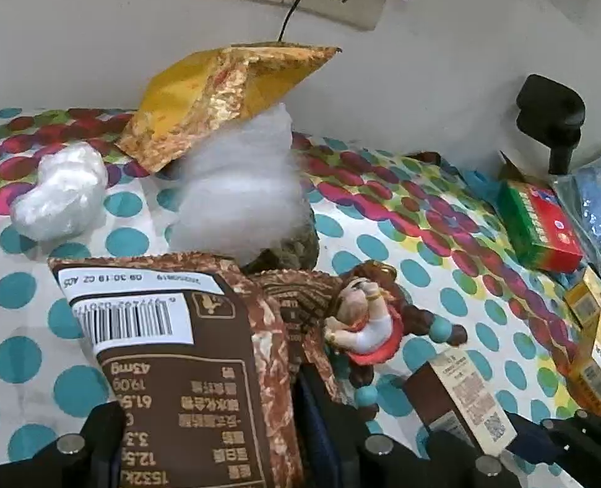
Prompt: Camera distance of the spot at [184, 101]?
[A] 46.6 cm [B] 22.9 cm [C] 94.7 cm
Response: B

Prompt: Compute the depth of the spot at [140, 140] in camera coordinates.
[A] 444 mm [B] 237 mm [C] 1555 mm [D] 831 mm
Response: B

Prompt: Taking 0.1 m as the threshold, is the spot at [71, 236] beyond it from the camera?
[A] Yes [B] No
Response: A

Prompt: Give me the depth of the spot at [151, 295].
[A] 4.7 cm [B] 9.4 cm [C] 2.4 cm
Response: B

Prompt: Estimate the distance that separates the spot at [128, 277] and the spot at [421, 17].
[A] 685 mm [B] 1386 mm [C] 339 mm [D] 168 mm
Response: C

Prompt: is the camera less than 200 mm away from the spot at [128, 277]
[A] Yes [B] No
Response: A

